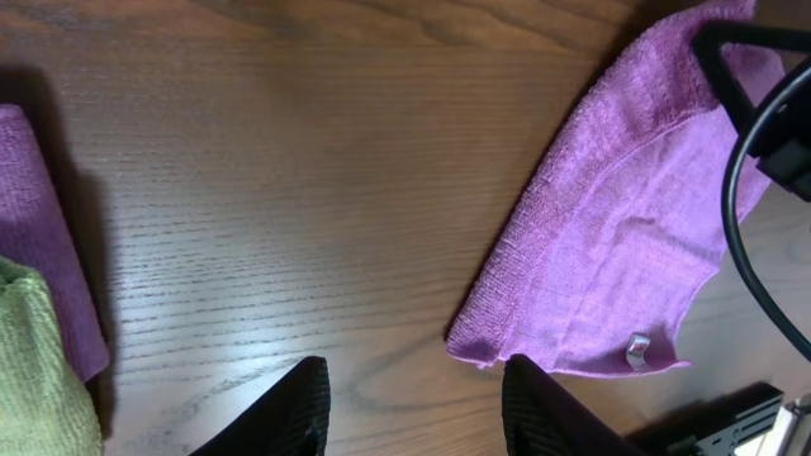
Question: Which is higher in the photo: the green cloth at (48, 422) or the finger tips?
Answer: The finger tips

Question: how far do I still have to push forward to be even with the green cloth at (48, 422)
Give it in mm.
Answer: 40

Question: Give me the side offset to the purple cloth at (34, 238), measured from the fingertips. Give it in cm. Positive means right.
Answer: -14.4

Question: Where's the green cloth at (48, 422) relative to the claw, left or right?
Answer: left

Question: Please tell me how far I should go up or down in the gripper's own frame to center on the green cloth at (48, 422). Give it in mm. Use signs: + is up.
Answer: -68

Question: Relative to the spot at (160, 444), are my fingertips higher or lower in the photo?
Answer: Higher

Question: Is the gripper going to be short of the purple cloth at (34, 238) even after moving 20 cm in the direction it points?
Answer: No

